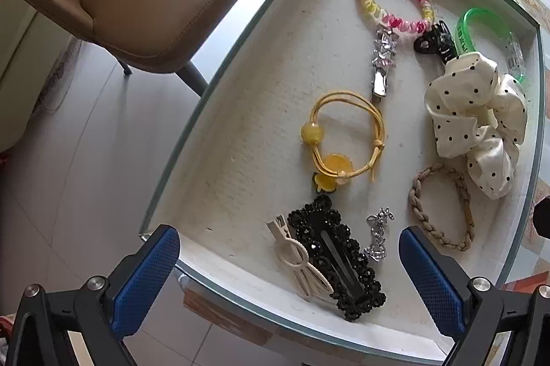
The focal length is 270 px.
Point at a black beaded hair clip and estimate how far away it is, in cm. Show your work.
Location: (318, 229)
Edge pixels: (318, 269), (359, 244)
Size in pixels = sqrt((359 - 318)^2 + (269 - 244)^2) = 48 px
Actual size: about 2.7 cm
Depth = focal length * actual size / size in pixels = 270 * 2.7 / 48 = 15.2 cm
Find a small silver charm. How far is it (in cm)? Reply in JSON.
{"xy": [377, 221], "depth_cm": 14.9}
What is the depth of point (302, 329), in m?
0.11
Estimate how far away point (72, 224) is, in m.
0.72
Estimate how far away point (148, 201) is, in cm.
72.9
